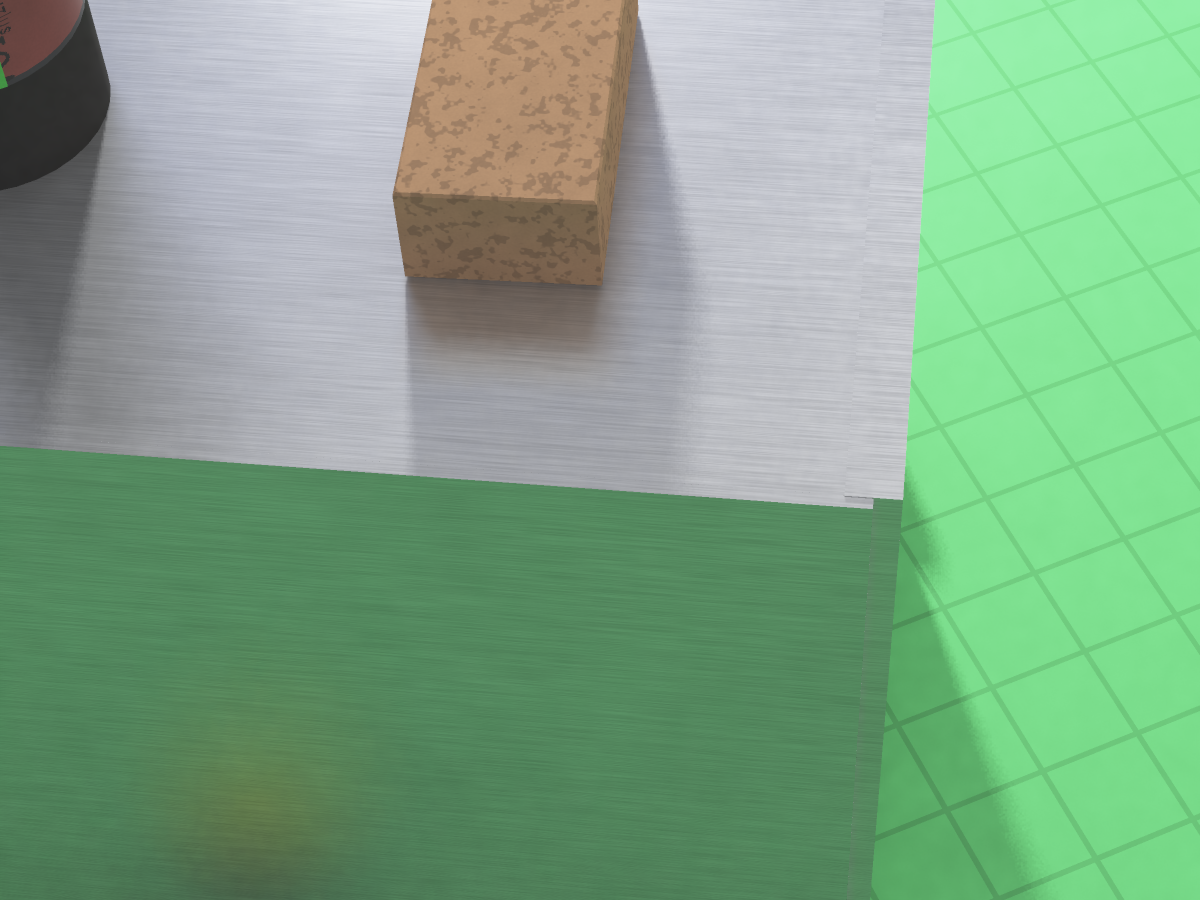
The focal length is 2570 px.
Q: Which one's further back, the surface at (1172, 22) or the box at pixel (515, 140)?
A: surface at (1172, 22)
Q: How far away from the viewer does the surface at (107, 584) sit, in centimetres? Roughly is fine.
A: 78
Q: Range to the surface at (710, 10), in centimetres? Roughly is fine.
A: 82
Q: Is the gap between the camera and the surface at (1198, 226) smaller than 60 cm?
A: No
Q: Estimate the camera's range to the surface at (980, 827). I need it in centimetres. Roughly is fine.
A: 102
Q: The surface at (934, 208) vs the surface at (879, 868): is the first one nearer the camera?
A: No
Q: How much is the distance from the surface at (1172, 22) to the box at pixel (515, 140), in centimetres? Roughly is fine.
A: 65
